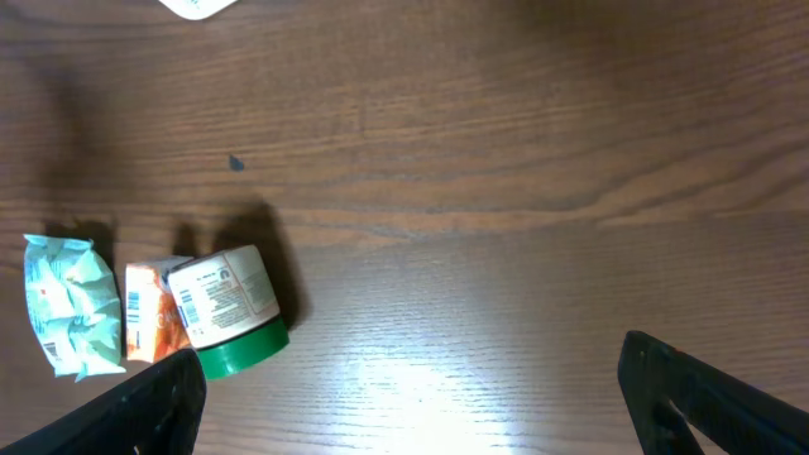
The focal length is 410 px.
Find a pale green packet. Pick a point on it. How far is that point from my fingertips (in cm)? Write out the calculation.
Where the fingertips would meet: at (399, 376), depth: about 9.5 cm
Pale green packet: at (71, 295), depth: about 34.7 cm
Ahead = object depth - fingertip depth = 34.7 - 9.5 = 25.2 cm
Right of the fingertips: about -28.1 cm
Down from the fingertips: about 2.5 cm
Straight-line distance = sqrt(ahead^2 + right^2 + down^2) = sqrt(25.2^2 + (-28.1)^2 + 2.5^2) = 37.8 cm
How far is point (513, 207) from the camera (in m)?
0.31
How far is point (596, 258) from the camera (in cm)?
30.1
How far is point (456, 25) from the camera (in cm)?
30.7
